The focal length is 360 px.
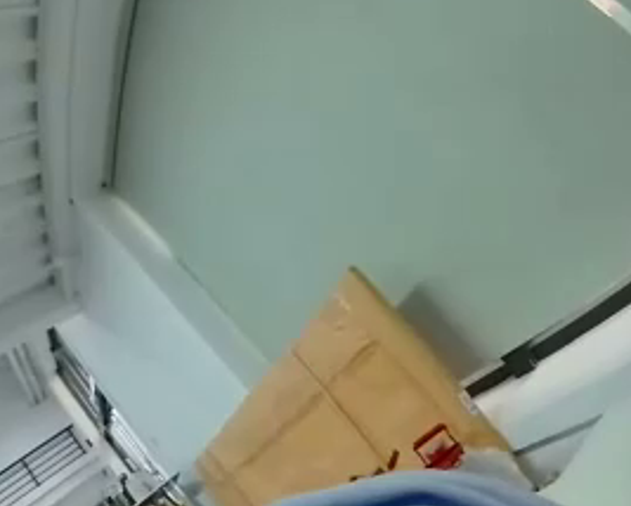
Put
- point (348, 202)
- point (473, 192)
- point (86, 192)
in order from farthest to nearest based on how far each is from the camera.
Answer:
1. point (86, 192)
2. point (348, 202)
3. point (473, 192)

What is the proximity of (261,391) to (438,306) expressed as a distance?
2.849 feet

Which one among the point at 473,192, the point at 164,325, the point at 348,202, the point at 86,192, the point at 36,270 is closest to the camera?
the point at 473,192

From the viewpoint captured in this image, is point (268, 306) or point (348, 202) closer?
point (348, 202)

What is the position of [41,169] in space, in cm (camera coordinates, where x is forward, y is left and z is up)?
(209.0, 180.3, 70.7)

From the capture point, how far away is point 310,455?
1.43 m

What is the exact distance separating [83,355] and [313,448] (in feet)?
10.52

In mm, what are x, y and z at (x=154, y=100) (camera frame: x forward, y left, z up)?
(1787, 788, 838)

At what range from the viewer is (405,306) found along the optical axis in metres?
1.32

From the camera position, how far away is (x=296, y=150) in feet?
4.66

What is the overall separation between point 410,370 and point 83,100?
7.175 ft

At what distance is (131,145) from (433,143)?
170.7cm

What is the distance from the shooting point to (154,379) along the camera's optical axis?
233.7 cm

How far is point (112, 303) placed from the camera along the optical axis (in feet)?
7.83

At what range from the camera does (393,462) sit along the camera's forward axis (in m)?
0.96

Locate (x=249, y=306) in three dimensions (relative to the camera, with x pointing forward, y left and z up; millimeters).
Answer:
(1825, 341, -268)

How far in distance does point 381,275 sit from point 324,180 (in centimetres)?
40.5

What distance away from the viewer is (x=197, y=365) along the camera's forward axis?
192.0cm

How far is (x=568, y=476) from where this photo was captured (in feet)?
1.41

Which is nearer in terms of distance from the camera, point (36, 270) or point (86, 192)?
point (86, 192)

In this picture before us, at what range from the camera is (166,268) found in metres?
2.03

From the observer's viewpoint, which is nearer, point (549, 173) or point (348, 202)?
point (549, 173)

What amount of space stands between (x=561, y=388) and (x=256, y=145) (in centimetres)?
137.8
